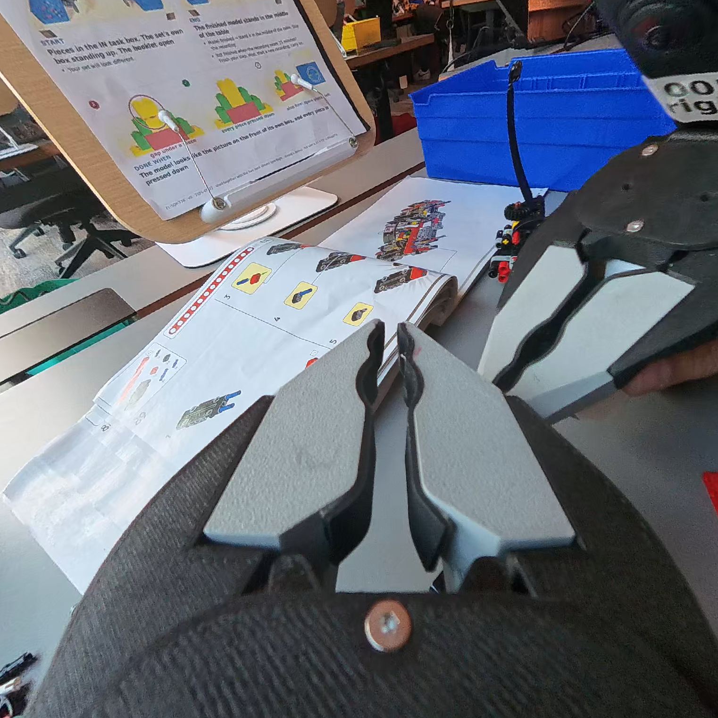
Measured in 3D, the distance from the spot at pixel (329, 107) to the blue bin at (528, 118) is 23.2 centimetres.
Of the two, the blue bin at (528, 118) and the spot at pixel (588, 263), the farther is the blue bin at (528, 118).
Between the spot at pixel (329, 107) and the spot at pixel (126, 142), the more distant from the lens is the spot at pixel (329, 107).
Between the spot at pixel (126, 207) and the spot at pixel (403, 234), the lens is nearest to the spot at pixel (126, 207).
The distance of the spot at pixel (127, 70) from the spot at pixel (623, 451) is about 48.8 centimetres.
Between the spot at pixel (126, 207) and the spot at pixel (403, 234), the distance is 25.7 centimetres.
